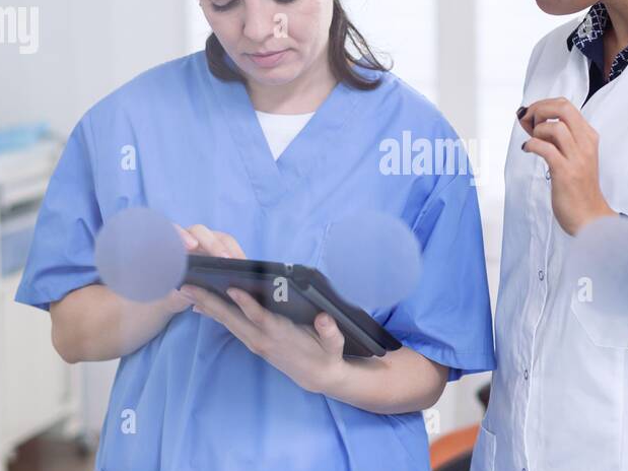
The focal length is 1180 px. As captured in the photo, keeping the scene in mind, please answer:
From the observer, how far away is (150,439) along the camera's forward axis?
1.07m

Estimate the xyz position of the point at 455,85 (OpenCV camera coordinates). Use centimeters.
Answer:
(13, -14, 108)

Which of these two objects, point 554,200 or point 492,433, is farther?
point 492,433

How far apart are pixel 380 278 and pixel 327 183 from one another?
10 cm

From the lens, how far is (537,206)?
1033 mm

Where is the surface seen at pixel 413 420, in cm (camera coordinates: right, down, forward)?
(9, 17, 108)

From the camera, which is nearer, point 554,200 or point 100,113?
point 554,200

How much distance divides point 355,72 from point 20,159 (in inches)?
12.6

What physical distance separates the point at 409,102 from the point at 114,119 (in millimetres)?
270

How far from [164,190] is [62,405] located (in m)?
0.24

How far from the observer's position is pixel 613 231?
93 cm

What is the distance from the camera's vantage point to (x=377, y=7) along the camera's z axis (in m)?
1.06

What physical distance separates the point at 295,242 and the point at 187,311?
119 millimetres

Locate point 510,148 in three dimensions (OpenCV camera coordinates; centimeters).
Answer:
(18, -8, 108)

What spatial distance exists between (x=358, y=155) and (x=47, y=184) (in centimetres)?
28

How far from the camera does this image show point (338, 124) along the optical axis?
1.05 meters

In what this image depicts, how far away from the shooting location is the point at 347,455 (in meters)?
1.06

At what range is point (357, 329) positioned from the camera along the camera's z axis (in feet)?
3.25

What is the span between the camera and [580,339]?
1.01 m

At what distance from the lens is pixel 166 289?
3.43ft
